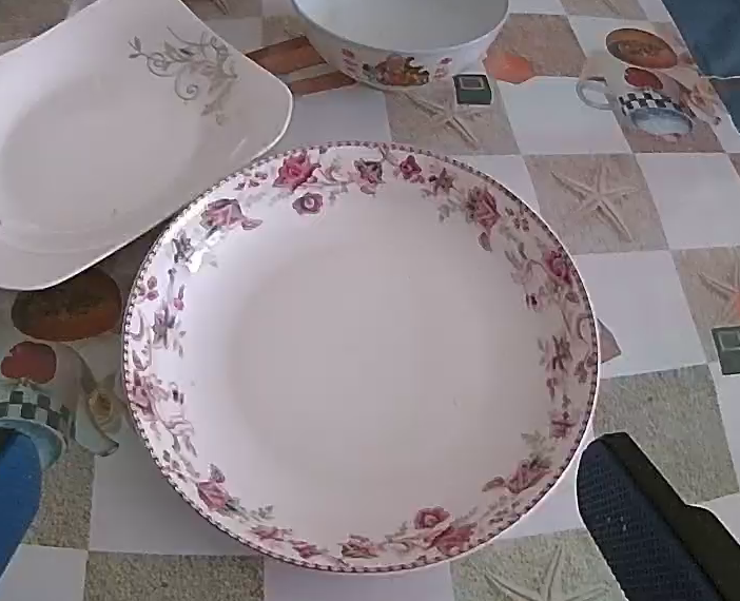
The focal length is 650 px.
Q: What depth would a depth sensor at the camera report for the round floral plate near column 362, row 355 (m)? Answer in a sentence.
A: I'd estimate 0.259 m.
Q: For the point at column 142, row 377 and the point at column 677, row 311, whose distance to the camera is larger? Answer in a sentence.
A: The point at column 677, row 311 is more distant.
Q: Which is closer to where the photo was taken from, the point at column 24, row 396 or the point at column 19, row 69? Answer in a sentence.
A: The point at column 24, row 396 is closest.
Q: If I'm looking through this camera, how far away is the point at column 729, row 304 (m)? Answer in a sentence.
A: The point at column 729, row 304 sits about 0.285 m away.
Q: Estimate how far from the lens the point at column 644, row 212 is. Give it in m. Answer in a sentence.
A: It's roughly 0.309 m from the lens.
